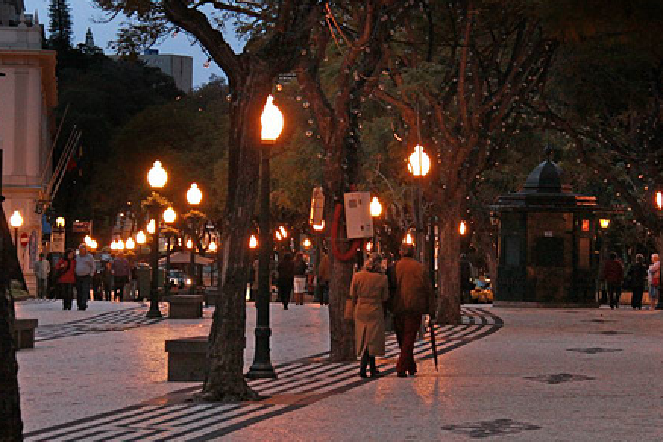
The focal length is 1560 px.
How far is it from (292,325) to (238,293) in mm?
16603

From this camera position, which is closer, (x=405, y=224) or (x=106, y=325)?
(x=106, y=325)

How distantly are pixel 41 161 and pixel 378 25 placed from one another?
57120 millimetres

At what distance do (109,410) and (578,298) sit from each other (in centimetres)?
3172

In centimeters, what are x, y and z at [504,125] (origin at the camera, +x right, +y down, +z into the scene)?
(415, -230, 3768)

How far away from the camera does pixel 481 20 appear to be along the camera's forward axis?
1327 inches

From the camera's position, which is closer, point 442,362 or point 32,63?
point 442,362

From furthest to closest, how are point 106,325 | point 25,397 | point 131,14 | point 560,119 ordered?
point 560,119, point 106,325, point 131,14, point 25,397

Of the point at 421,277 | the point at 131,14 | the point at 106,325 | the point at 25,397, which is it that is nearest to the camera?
the point at 25,397

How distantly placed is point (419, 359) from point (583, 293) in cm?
2336

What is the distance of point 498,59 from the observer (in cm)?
3613

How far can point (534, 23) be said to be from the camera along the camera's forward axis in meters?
31.8

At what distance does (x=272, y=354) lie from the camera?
24.0 metres

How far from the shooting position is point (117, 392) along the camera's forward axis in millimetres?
17609

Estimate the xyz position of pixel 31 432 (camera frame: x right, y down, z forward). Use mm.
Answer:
(-2667, 1874, 13844)

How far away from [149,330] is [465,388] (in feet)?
46.2

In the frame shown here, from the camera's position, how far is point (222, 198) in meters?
76.8

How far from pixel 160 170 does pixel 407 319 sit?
13.9m

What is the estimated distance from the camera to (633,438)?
12999mm

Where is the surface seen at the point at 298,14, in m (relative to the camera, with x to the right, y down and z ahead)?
(-0.38, -2.38, 18.00)

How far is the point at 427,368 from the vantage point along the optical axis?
21.4 meters

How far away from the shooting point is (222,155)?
78.6 m
